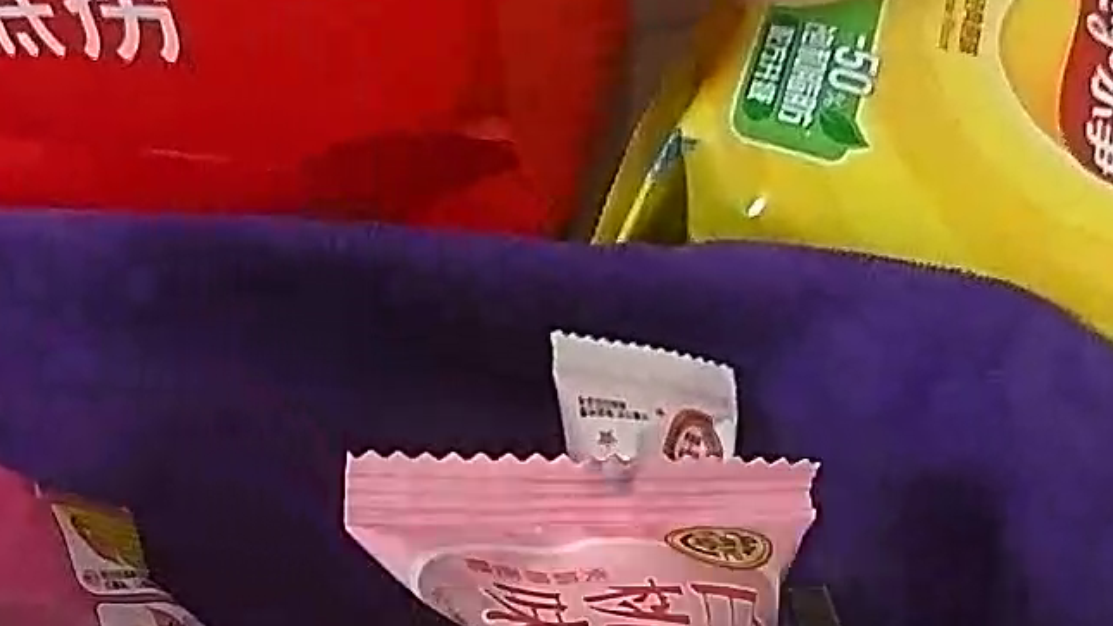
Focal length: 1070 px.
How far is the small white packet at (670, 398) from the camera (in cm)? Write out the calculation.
True size: about 3.2 cm
Endpoints: (559, 398), (735, 398)
Size in pixels = 735 - 559 = 176 px
Distance from the camera = focal length * true size / size in pixels = 1070 * 3.2 / 176 = 19.5 cm
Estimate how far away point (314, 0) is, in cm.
17.5
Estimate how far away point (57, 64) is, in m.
0.200
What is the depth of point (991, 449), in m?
0.181
